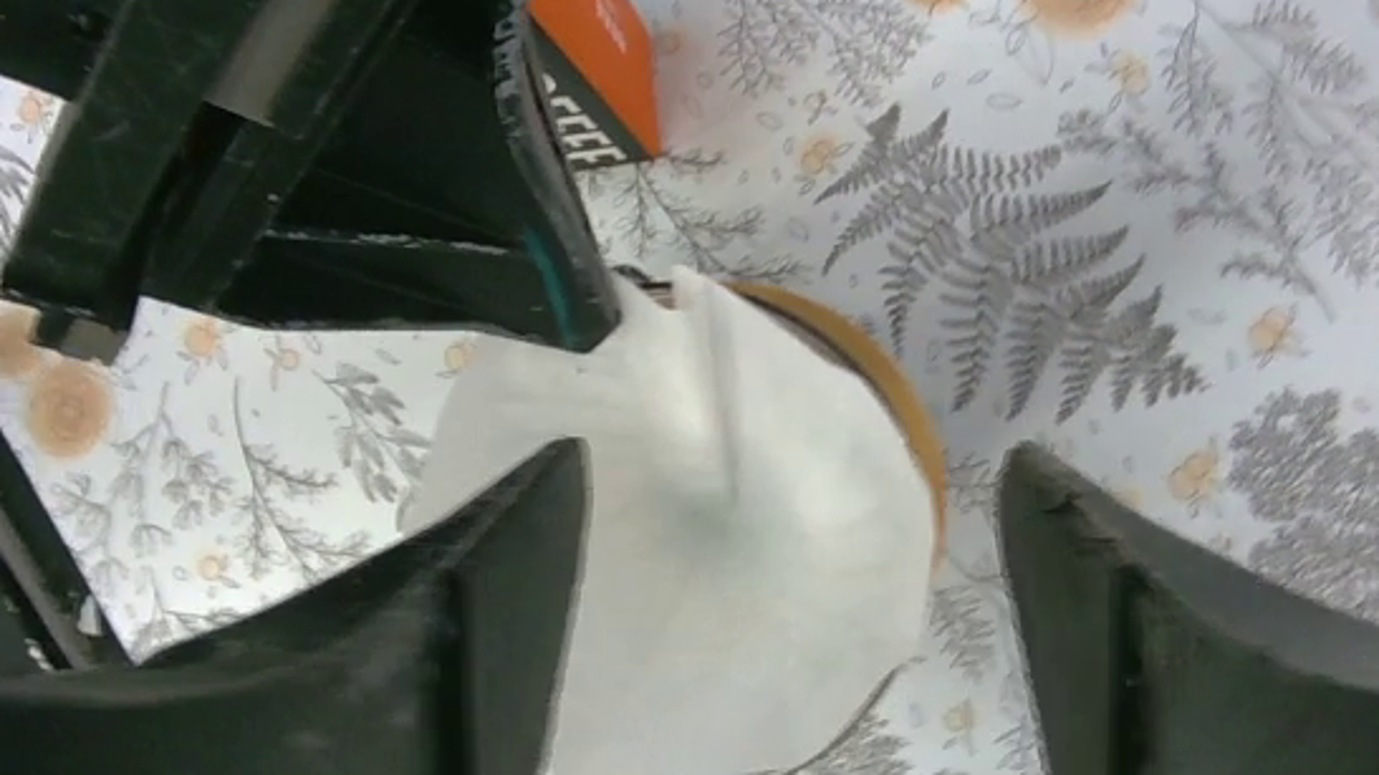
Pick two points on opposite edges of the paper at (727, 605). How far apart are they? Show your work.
Real span ≈ 9.7 cm
Edges: (577, 358), (816, 753)
Span in pixels = √((816 − 577)² + (753 − 358)²) = 462 px
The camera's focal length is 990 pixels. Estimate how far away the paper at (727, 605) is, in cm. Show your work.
Distance from the camera = focal length × real span / span in pixels = 990 × 9.7 / 462 = 20.8 cm
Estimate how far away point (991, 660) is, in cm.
35.5
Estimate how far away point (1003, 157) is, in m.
0.375
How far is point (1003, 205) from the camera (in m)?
0.373
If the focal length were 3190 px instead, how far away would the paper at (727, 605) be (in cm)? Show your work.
Distance from the camera = focal length × real span / span in pixels = 3190 × 9.7 / 462 = 67.0 cm
